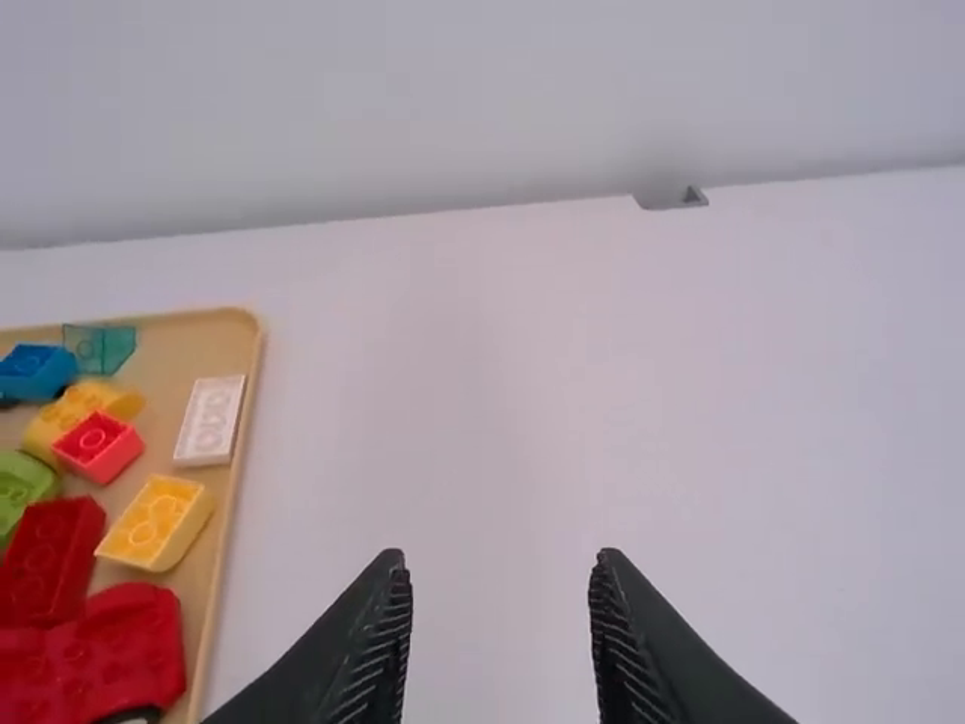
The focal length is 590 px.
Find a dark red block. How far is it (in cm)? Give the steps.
Position in the image: (53, 560)
Endpoints: (30, 625), (66, 499)
Apparent size = sqrt((66 - 30)^2 + (625 - 499)^2) = 131 px
Real size ≈ 6.4 cm
Depth = focal length * real size / apparent size = 590 * 6.4 / 131 = 28.8 cm
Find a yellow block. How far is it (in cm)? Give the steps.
Position in the image: (156, 522)
Endpoints: (130, 504), (188, 548)
Apparent size = sqrt((188 - 130)^2 + (548 - 504)^2) = 73 px
Real size ≈ 3.8 cm
Depth = focal length * real size / apparent size = 590 * 3.8 / 73 = 30.7 cm
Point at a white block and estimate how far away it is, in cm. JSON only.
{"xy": [208, 421], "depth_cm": 36.2}
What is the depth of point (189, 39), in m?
0.45
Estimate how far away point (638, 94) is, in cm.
52.6
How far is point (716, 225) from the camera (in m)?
0.53
